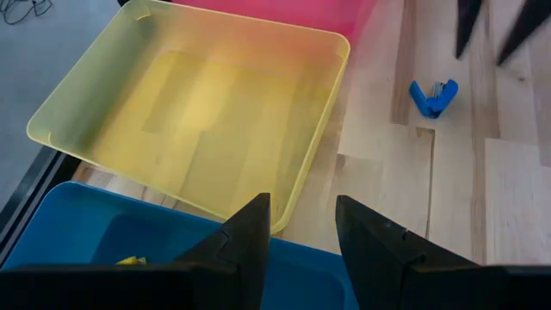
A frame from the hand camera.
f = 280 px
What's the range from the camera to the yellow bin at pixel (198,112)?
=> The picture puts the yellow bin at pixel (198,112) at a depth of 31.2 centimeters.
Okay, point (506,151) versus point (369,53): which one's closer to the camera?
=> Between point (506,151) and point (369,53), the one closer to the camera is point (506,151).
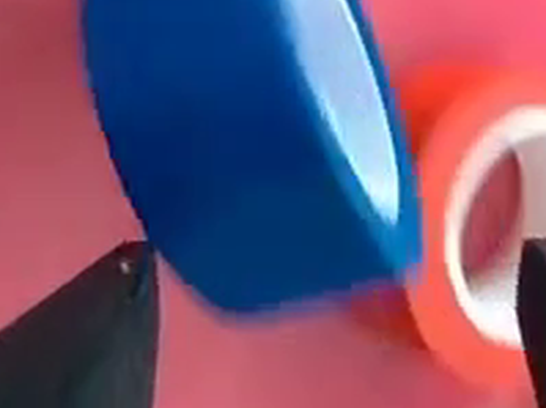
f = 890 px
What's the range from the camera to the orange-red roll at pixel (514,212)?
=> The picture puts the orange-red roll at pixel (514,212) at a depth of 19.2 centimeters.
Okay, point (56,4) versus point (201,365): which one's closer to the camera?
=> Between point (56,4) and point (201,365), the one closer to the camera is point (56,4).
